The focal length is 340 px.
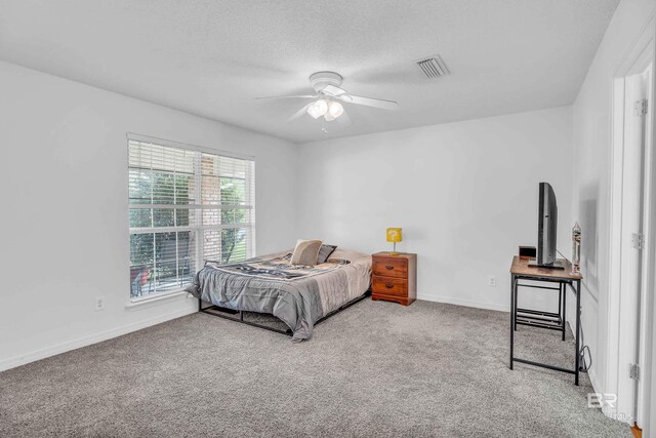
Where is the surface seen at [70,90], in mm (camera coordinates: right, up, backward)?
(-2398, 1192, -3143)

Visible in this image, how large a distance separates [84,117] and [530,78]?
4193 mm

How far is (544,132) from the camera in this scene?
400cm

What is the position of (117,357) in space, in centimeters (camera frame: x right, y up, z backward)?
(-184, -121, -296)

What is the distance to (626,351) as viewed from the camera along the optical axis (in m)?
1.99

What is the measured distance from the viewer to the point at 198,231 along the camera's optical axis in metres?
4.35

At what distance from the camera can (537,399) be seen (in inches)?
88.6

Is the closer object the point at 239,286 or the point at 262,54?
the point at 262,54

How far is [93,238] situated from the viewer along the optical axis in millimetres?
3328

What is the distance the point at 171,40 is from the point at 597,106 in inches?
124

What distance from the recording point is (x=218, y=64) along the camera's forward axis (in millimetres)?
2754

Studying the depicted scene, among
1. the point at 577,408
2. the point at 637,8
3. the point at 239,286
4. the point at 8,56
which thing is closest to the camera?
the point at 637,8

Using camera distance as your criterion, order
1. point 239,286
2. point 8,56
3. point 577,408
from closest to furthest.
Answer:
point 577,408 → point 8,56 → point 239,286

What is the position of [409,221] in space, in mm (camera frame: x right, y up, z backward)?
(1191, -30, -4938)

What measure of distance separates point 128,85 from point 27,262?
181 cm

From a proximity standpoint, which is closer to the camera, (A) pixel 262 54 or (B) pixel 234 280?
(A) pixel 262 54

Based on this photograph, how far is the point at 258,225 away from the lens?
205 inches

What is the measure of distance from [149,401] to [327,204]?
395 centimetres

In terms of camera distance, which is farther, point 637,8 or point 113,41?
point 113,41

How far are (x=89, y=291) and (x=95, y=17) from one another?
8.07ft

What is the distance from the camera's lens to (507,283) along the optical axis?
4.22 m

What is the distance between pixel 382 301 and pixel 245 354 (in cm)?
224

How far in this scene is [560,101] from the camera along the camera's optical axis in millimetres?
3701
